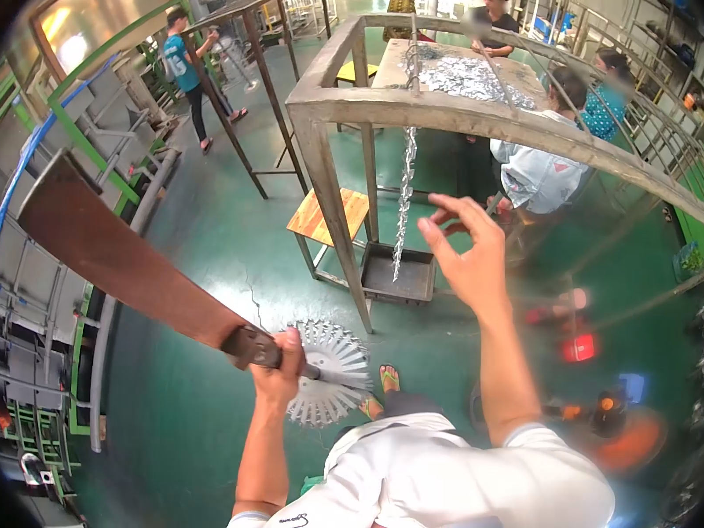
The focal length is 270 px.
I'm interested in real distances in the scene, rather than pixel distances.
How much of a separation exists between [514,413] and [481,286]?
0.22 m

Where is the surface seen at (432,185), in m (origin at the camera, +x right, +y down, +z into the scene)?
(0.550, -0.543, 1.754)

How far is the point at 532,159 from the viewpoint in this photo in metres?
0.83

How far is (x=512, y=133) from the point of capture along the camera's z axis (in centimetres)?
21.7

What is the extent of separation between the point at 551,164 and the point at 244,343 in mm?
1120

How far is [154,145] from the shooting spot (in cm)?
225.5

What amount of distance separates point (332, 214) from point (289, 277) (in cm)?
140.4

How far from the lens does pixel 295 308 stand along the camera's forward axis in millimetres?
1687

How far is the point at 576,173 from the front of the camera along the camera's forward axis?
746 mm

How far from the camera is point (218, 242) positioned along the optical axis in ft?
6.33

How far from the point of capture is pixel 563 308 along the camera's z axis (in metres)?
1.29

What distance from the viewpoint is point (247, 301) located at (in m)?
1.71

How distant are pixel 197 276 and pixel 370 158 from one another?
5.469 ft

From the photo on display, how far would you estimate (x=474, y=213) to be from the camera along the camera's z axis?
0.27 m

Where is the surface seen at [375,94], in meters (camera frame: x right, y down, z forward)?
(0.022, -0.169, 0.232)

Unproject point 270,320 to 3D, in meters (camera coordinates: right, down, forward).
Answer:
(-0.520, 0.359, 1.649)

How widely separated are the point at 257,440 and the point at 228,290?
163.1cm

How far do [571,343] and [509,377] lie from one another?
57.91 inches
